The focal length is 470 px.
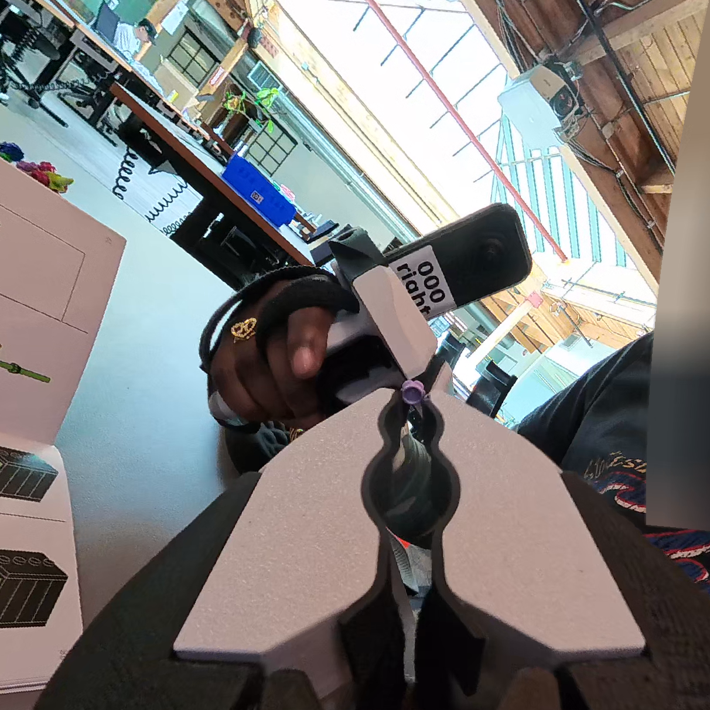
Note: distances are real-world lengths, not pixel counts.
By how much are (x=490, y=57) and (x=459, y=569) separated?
239.35 inches

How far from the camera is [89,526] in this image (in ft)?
0.597

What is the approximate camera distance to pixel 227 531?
8.1 centimetres

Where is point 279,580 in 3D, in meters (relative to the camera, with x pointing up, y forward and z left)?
(-0.035, 0.070, 0.012)

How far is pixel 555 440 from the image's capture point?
37.3 cm

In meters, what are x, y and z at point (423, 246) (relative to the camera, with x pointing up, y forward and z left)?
(0.058, 0.273, -0.040)

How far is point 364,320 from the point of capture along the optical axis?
189 mm

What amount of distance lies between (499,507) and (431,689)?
197 mm

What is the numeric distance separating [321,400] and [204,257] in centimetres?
196.4

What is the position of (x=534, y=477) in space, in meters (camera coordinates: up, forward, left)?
(-0.024, 0.087, -0.036)

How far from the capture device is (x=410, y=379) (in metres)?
0.135

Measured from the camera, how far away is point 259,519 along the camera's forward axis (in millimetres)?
83

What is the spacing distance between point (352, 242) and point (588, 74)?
4.544 metres

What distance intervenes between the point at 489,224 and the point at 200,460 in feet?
0.676

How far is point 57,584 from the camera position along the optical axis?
15.1cm

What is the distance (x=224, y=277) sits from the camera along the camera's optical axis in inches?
84.21

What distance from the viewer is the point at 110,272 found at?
0.234 meters
